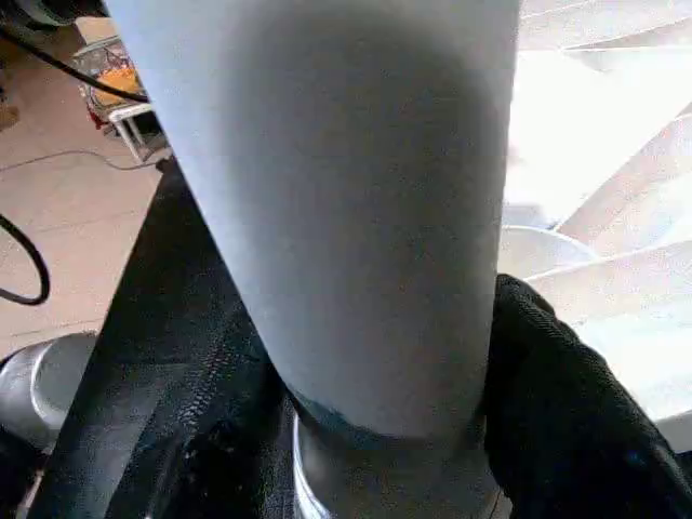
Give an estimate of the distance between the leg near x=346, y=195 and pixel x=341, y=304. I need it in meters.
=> around 0.016 meters
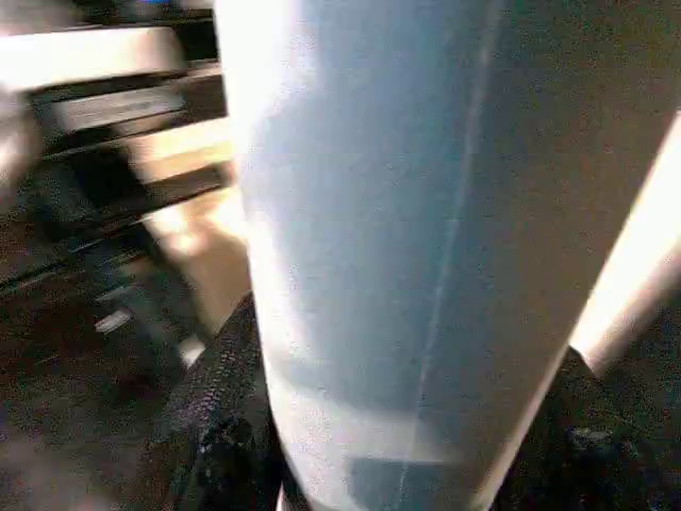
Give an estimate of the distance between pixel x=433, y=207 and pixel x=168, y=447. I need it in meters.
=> around 0.055 meters
